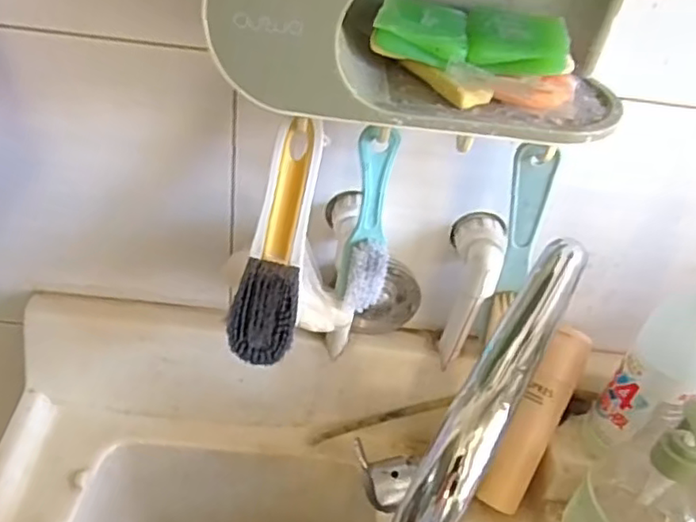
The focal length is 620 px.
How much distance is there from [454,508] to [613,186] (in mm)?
353

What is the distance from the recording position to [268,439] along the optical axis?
0.589m

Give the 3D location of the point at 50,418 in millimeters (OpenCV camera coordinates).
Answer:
(-277, 147, 563)

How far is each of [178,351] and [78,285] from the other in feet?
0.357

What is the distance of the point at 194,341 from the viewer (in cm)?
57.4

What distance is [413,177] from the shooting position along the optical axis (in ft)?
1.595

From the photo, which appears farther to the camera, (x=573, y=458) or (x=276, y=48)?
(x=573, y=458)

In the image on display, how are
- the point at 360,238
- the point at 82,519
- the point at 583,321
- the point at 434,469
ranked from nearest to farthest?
the point at 434,469, the point at 360,238, the point at 82,519, the point at 583,321

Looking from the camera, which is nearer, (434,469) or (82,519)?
(434,469)

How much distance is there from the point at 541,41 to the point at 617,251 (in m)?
0.240

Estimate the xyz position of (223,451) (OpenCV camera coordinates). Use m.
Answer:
(-0.117, 0.178, 0.575)

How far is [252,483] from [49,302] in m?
0.260

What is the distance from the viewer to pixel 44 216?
524 mm

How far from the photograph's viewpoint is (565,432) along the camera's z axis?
1.905ft

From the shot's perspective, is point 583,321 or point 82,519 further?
point 583,321

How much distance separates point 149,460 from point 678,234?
0.505 meters

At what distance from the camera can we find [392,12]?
0.369 metres

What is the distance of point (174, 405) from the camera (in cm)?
57.9

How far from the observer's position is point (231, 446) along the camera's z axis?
0.580 metres

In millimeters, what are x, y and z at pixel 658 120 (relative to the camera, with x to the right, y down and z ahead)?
(227, -103, 475)

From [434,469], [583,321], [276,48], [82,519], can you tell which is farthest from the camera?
[583,321]

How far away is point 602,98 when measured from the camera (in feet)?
1.323

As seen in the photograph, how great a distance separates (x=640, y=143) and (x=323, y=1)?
11.64 inches
